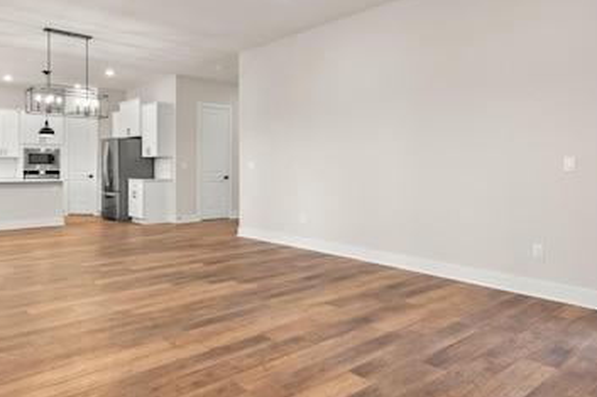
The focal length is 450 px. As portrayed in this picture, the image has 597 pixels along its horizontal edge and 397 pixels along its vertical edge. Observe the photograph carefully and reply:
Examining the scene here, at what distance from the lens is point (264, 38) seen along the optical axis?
6177 millimetres

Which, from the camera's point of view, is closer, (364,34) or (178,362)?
(178,362)

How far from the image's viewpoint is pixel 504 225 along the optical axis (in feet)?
13.6

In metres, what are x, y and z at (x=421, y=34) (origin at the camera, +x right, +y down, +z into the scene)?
(1.27, -1.72, 4.61)

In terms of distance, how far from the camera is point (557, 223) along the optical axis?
3825 mm

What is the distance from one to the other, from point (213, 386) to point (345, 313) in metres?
1.38

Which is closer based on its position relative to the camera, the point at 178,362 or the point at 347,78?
the point at 178,362

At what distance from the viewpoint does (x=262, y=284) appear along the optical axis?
4185mm

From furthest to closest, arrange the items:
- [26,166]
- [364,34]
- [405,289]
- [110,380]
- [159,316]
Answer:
[26,166] > [364,34] > [405,289] > [159,316] > [110,380]

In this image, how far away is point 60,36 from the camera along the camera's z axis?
5792 mm

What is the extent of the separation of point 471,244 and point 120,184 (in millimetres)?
6922

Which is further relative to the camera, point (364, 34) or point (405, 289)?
point (364, 34)

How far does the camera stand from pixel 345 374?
2467 mm

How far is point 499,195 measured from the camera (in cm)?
416

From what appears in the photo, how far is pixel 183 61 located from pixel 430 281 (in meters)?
5.44

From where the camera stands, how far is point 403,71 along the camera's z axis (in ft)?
15.8

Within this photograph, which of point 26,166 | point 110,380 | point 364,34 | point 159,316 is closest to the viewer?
point 110,380

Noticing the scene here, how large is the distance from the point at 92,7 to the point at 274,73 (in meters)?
2.61

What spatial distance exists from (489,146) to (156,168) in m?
6.83

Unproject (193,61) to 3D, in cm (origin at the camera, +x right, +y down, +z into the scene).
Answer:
(-183, -239, 743)

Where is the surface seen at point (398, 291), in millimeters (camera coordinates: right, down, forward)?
(854, 794, 4031)

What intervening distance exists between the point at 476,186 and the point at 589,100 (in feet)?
3.77

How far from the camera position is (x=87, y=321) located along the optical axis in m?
3.12
